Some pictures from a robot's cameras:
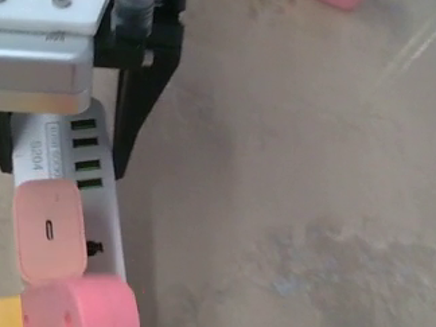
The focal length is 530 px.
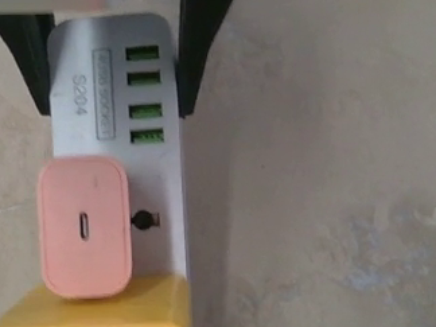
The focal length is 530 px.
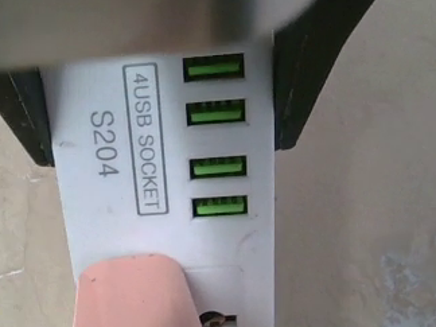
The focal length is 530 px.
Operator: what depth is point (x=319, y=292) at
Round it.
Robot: Maybe 25 cm.
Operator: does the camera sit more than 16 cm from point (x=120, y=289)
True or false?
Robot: False
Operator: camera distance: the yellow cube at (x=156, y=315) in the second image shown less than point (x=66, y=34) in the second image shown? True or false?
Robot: True
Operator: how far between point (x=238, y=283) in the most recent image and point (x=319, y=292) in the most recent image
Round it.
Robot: It comes to 14 cm.
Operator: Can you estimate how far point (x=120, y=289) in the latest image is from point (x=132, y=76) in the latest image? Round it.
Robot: My estimate is 4 cm.
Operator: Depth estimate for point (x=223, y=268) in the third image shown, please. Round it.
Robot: 13 cm from the camera.
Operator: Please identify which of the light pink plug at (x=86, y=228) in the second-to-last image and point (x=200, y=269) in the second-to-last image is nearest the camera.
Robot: The light pink plug at (x=86, y=228) in the second-to-last image, by the look of it.
